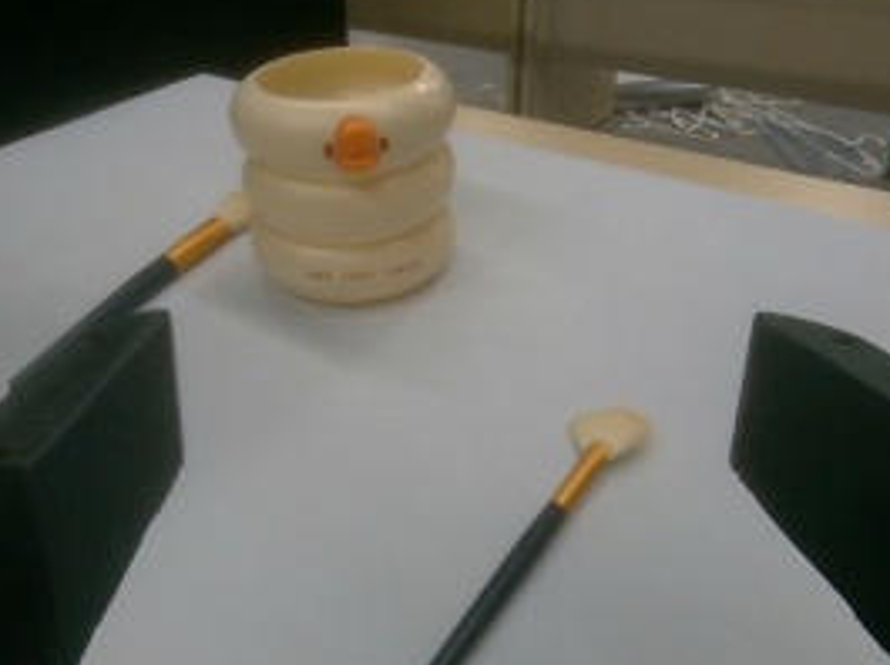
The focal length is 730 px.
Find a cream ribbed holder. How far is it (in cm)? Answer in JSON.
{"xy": [344, 112], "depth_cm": 29.4}
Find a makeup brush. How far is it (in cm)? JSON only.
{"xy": [609, 434], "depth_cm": 26.5}
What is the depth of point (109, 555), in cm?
7.9
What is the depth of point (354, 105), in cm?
29.5
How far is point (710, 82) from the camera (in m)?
1.574
